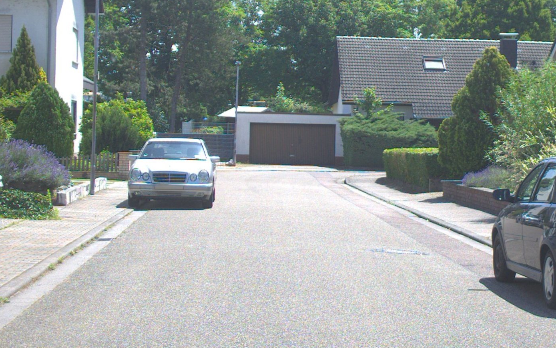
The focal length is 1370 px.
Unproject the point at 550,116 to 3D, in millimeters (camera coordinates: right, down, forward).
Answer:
(5368, -1112, 26845)

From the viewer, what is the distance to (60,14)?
47.8 metres

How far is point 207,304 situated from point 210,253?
16.2 ft

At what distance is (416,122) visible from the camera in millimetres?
67194

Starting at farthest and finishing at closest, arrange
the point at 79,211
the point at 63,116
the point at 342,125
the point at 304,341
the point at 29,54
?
the point at 342,125
the point at 29,54
the point at 63,116
the point at 79,211
the point at 304,341

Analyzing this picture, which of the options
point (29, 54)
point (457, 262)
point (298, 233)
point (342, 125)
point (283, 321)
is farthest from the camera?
point (342, 125)

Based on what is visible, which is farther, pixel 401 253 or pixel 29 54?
pixel 29 54

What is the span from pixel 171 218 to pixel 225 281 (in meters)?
9.46

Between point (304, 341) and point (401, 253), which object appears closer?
point (304, 341)

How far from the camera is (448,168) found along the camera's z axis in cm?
3954

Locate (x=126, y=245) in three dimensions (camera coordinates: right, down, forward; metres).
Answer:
(-1.99, 0.93, 18.04)

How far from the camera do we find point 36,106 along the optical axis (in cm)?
4356

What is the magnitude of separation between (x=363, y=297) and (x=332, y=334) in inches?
97.1

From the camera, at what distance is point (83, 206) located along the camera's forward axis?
26062 mm

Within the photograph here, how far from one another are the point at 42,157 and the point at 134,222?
24.9 feet

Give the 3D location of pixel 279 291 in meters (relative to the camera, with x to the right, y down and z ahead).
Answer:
(0.01, 1.10, 13.02)

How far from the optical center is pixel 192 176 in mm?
28232

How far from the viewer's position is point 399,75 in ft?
236

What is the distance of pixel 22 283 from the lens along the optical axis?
13371 millimetres

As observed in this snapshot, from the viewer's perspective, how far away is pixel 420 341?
32.8 ft

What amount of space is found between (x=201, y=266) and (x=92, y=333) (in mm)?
4966

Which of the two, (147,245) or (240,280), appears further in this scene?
(147,245)

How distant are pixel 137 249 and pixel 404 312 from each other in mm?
6521
